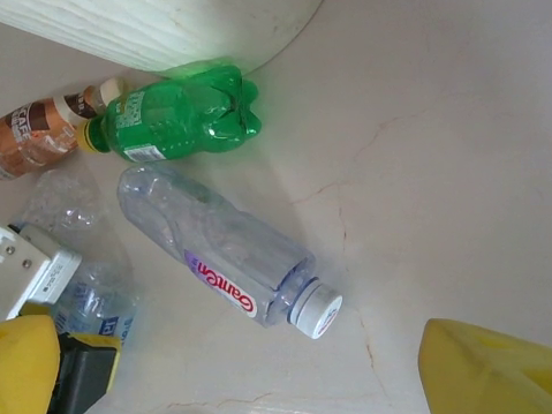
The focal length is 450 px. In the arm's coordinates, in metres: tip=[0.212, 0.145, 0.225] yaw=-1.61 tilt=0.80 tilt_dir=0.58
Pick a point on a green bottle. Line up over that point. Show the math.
Green bottle: at (172, 119)
Going straight down, the gripper lands at: (417, 281)
Error right in the picture ≈ -0.146 m
Error up in the picture ≈ 0.107 m
Picture right, in the arm's axes = (cos(yaw), sin(yaw)) = (cos(-1.61), sin(-1.61)) = (-0.039, -0.999)
Picture up, in the arm's axes = (-sin(yaw), cos(yaw)) = (0.999, -0.039)
Move = error right · picture right + error up · picture up = -0.146 · (-0.039, -0.999) + 0.107 · (0.999, -0.039) = (0.113, 0.142) m
New position = tip + move = (0.212, 0.145) + (0.113, 0.142) = (0.325, 0.287) m
Distance to move = √(0.113² + 0.142²) = 0.181 m
Lined up already (within 0.02 m)? 0.181 ≥ 0.02, so no
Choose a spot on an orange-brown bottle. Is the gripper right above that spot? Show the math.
Orange-brown bottle: at (31, 137)
Going straight down, the gripper lands at: (417, 281)
Error right in the picture ≈ -0.311 m
Error up in the picture ≈ 0.115 m
Picture right, in the arm's axes = (cos(yaw), sin(yaw)) = (cos(-1.61), sin(-1.61)) = (-0.039, -0.999)
Picture up, in the arm's axes = (-sin(yaw), cos(yaw)) = (0.999, -0.039)
Move = error right · picture right + error up · picture up = -0.311 · (-0.039, -0.999) + 0.115 · (0.999, -0.039) = (0.127, 0.306) m
New position = tip + move = (0.212, 0.145) + (0.127, 0.306) = (0.339, 0.451) m
Distance to move = √(0.127² + 0.306²) = 0.331 m
Lined up (within 0.02 m)? 0.331 ≥ 0.02, so no
